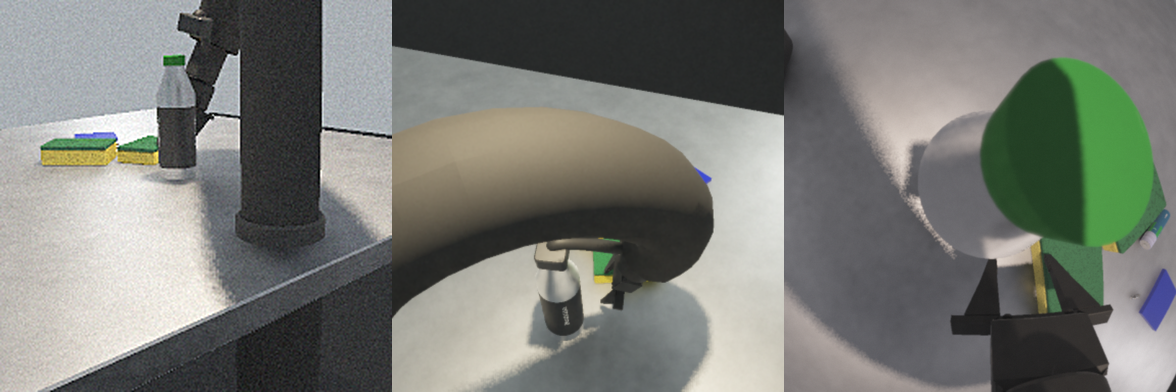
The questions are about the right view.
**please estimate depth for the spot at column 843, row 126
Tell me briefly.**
Roughly 17.1 centimetres from the viewpoint.

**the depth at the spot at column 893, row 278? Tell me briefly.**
Somewhere near 17.5 centimetres.

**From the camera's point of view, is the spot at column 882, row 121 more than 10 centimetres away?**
Yes

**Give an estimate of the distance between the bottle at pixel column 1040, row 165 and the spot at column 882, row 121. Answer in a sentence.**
It comes to 18.8 centimetres.

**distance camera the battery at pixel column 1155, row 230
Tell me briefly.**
About 23.4 centimetres from the camera.

